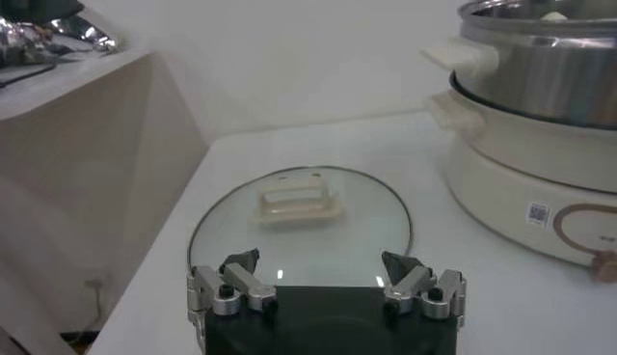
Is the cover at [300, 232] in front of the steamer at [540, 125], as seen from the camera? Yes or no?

No

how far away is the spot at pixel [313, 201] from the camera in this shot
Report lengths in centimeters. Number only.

38.9

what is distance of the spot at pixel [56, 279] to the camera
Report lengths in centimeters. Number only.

97.1

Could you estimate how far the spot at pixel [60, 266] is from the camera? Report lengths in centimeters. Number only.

94.0

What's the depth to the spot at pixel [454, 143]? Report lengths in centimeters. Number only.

39.1

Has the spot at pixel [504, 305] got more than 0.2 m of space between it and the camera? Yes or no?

Yes

